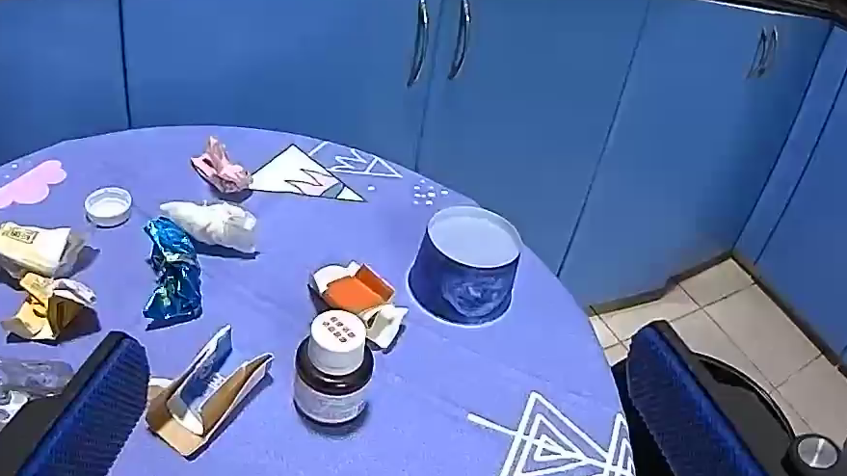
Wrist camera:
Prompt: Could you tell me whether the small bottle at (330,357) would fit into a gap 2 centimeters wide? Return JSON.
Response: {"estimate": false}

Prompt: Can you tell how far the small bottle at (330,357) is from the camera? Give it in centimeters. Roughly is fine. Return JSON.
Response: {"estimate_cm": 30}

